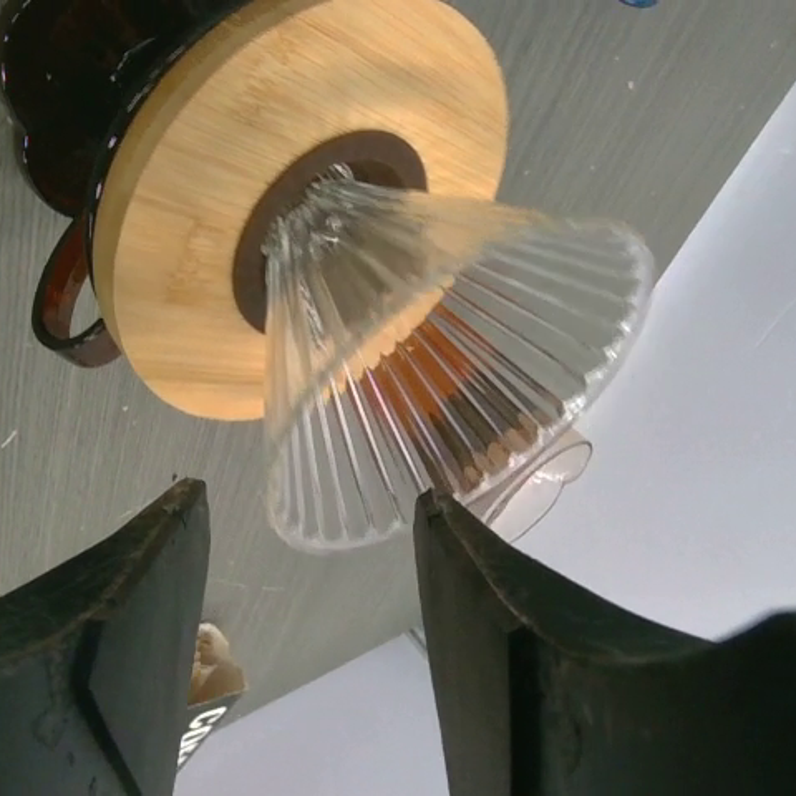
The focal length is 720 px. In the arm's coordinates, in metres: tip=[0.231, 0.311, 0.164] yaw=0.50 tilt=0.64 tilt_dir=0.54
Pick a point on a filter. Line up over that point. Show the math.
Filter: at (458, 305)
Where the gripper would land: (182, 349)
Offset right in the picture ≈ 0.063 m
Offset up in the picture ≈ 0.003 m
Picture right, in the arm's axes = (cos(yaw), sin(yaw)) = (cos(0.50), sin(0.50)) = (0.878, 0.479)
Picture up, in the arm's axes = (-sin(yaw), cos(yaw)) = (-0.479, 0.878)
Move = offset right · picture right + offset up · picture up = 0.063 · (0.878, 0.479) + 0.003 · (-0.479, 0.878) = (0.054, 0.033) m
Goal = tip + move = (0.231, 0.311) + (0.054, 0.033) = (0.285, 0.344) m
Length of the move = √(0.054² + 0.033²) = 0.063 m
Already lined up (within 0.02 m)? 0.063 ≥ 0.02, so no
